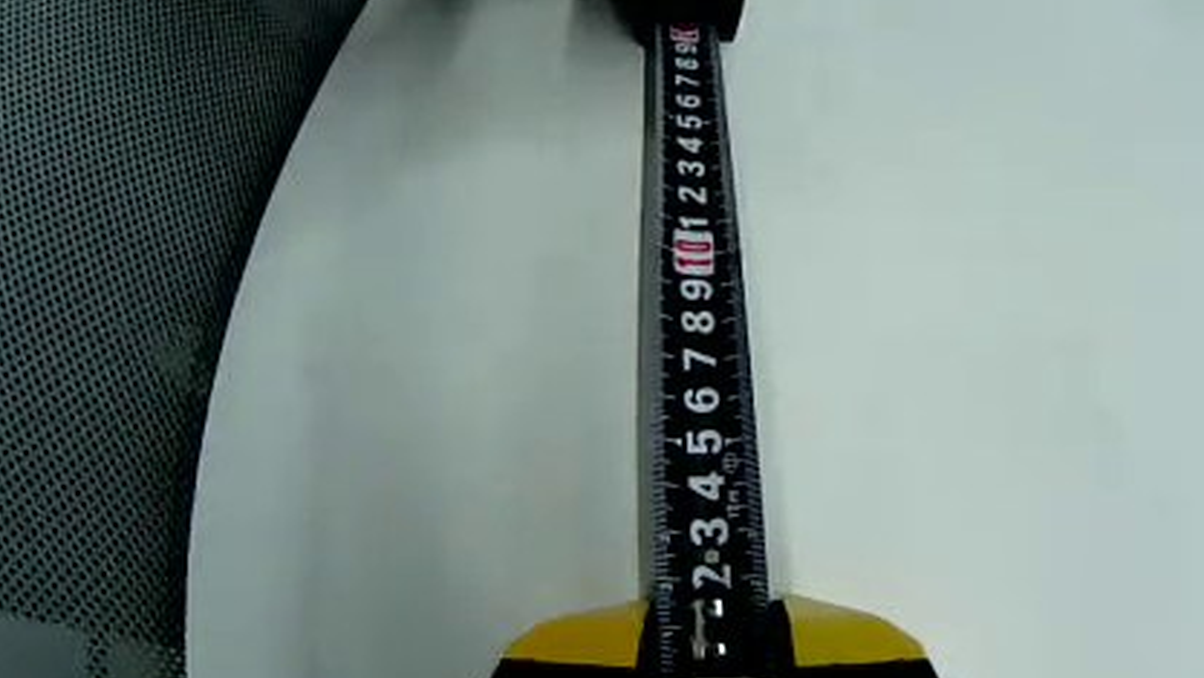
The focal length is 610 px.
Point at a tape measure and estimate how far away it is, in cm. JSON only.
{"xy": [708, 558], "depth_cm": 11.7}
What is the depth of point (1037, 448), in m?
0.141
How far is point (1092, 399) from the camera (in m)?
0.146
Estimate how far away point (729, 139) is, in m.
0.178
